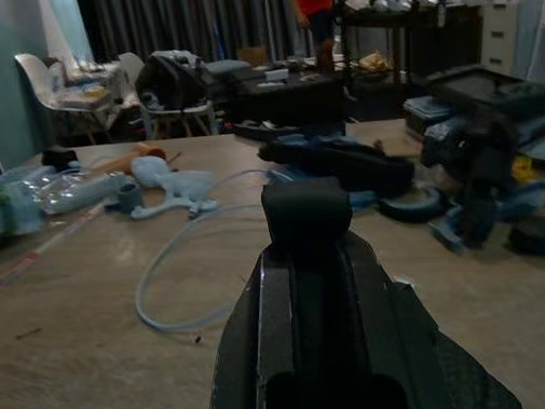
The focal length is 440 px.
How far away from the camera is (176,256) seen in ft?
1.35

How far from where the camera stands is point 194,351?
0.29 m

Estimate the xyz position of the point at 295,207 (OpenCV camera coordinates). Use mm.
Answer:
(5, 1, 94)

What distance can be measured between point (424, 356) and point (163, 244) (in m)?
0.39

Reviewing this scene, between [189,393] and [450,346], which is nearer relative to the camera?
[450,346]

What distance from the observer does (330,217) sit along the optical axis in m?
0.10

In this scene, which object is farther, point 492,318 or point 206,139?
point 206,139

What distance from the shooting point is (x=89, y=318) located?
1.122 feet

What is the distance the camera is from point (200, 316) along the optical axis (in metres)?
0.33

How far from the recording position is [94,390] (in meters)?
0.28

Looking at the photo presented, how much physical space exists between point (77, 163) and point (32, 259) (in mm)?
265

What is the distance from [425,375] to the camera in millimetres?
65

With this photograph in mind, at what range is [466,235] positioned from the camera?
36.6 cm

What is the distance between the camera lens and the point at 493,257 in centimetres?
34.7

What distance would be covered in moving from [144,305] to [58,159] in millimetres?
423

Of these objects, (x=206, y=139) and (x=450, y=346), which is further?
(x=206, y=139)

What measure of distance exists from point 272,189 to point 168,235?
0.37 m

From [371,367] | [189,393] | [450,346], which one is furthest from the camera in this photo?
[189,393]

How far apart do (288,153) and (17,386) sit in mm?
361

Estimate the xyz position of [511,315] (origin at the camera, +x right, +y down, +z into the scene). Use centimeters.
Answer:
(15.5, 7.2, 28.7)

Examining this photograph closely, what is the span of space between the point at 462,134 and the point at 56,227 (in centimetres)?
44.7

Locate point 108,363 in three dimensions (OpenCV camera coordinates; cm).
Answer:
(-10.8, 10.5, 29.6)

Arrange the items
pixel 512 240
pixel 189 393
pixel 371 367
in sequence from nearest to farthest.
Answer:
1. pixel 371 367
2. pixel 189 393
3. pixel 512 240
